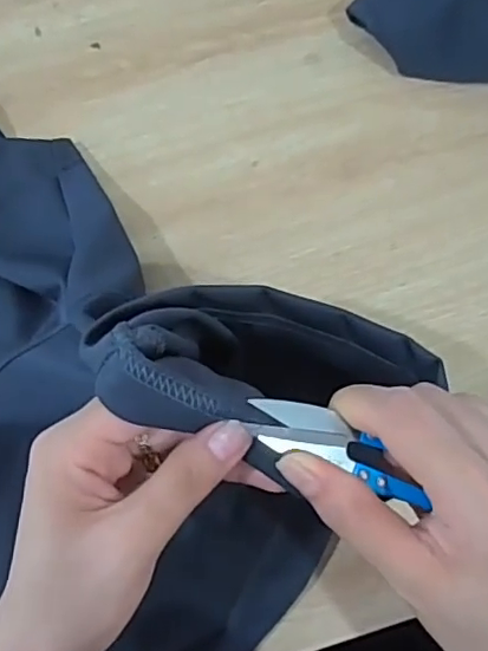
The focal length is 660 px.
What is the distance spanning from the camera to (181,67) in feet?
1.40

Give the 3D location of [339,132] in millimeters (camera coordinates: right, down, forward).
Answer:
(60, -122, 427)

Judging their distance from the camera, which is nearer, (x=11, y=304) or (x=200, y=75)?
(x=11, y=304)

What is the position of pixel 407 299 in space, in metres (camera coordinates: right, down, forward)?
(0.097, -0.016, 0.404)

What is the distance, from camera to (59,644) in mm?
217

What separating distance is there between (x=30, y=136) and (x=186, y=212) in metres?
0.11

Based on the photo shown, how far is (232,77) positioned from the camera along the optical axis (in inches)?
16.91

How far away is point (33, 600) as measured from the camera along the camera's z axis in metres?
0.22

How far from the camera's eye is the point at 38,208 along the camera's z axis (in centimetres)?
37.6

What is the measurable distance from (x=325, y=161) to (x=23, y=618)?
1.026ft

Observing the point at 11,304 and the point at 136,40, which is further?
the point at 136,40

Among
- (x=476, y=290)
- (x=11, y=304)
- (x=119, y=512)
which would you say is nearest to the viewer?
(x=119, y=512)

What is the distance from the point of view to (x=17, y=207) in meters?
0.38

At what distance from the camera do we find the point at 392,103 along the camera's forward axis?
1.419 ft

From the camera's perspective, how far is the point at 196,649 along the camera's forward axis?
342 mm

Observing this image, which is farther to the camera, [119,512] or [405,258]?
[405,258]

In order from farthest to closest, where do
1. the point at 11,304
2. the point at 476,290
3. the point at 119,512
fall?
the point at 476,290
the point at 11,304
the point at 119,512

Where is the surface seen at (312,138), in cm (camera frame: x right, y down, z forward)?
(4.3, -11.8, 42.5)

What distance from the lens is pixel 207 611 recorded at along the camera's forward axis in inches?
13.60

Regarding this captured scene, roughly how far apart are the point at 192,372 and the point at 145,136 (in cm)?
23.9

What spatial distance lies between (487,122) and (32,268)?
29.8cm

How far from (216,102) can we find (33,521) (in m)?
0.29

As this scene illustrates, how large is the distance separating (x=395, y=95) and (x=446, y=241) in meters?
0.10
